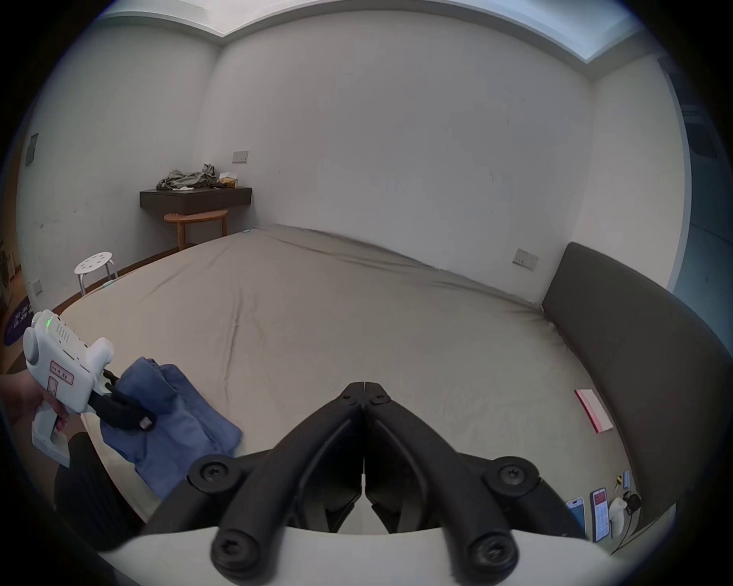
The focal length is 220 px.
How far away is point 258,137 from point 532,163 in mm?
1892

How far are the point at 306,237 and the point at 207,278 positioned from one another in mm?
711

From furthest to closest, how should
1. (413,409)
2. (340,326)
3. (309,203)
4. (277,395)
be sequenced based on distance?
1. (309,203)
2. (340,326)
3. (413,409)
4. (277,395)

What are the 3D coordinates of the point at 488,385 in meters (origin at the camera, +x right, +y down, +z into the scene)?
(0.337, 0.254, 0.503)

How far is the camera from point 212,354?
15.69 inches

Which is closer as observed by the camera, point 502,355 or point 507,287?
point 502,355

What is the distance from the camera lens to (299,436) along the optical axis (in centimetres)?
6.2

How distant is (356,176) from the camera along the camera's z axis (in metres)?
1.22

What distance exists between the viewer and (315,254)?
3.478 ft

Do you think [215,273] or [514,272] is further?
[514,272]

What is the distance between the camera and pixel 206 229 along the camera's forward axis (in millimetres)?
1577

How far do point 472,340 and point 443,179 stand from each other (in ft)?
3.05

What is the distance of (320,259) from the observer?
3.327ft

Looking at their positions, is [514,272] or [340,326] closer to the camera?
[340,326]

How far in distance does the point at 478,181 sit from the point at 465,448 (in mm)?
1281

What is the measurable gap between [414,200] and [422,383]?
1061 mm

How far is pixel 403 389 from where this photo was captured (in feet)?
1.49

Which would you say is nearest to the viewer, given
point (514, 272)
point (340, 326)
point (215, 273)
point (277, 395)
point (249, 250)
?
point (277, 395)

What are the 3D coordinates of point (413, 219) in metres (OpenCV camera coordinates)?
(0.284, -0.447, 1.243)

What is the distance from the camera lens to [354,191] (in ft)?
4.13

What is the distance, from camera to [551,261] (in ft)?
3.54

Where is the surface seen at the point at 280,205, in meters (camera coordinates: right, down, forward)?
(-0.625, -0.643, 1.416)

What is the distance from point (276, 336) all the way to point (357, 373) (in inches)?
8.85
